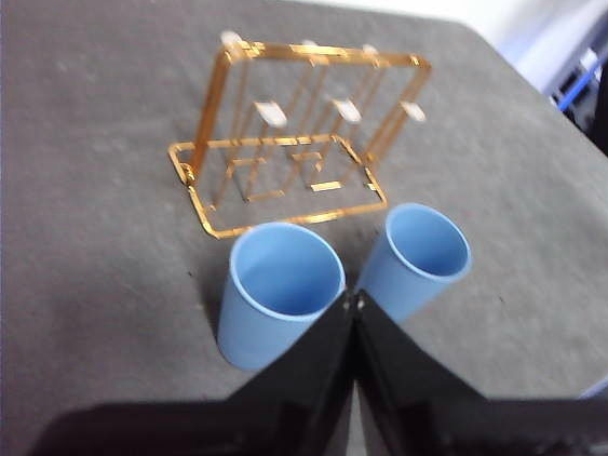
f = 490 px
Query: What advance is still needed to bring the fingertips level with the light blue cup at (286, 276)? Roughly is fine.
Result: 24 cm
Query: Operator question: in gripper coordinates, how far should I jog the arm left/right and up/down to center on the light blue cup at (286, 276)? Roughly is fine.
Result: 5 cm to the left / 12 cm down
